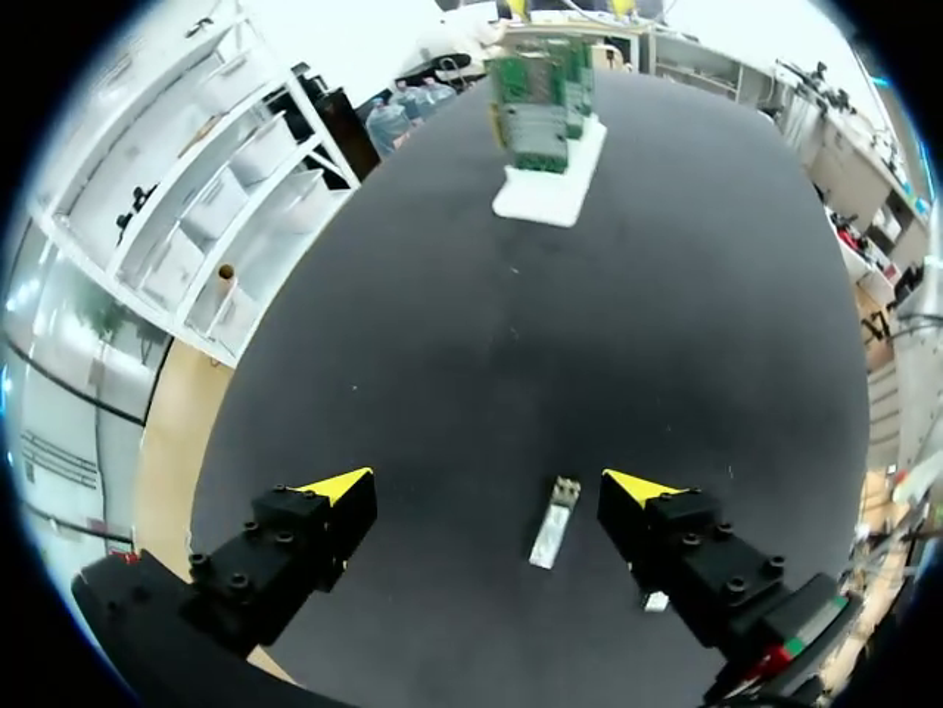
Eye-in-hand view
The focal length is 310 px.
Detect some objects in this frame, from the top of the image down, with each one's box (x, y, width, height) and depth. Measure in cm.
- clear plastic water bottle: [365, 97, 46, 59]; 147.1 cm
- white storage bin: [280, 170, 49, 65]; 119.1 cm

